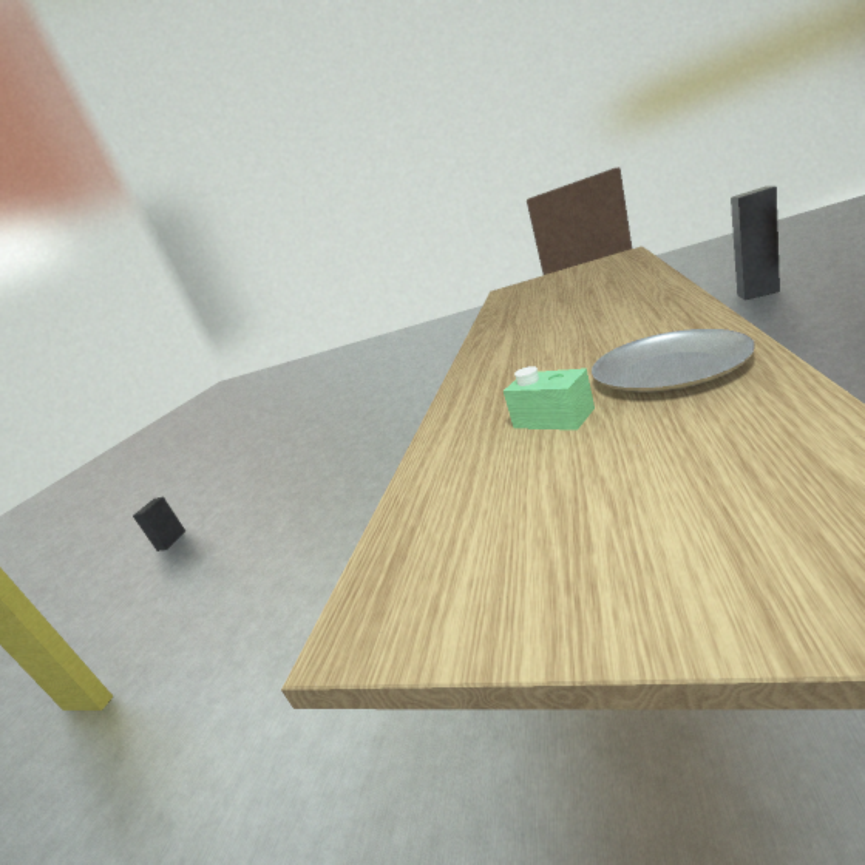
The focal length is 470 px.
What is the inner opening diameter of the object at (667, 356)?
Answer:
21.3 centimeters
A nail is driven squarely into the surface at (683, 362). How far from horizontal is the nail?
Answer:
90°
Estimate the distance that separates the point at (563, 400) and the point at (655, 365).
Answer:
21.5 centimeters
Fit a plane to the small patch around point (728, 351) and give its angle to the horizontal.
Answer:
23°
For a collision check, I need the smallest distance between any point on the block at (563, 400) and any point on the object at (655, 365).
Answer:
2.8 centimeters
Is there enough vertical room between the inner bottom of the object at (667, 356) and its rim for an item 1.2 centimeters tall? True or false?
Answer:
true
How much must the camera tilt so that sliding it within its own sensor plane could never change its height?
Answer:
67°
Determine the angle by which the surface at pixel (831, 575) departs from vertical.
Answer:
90°
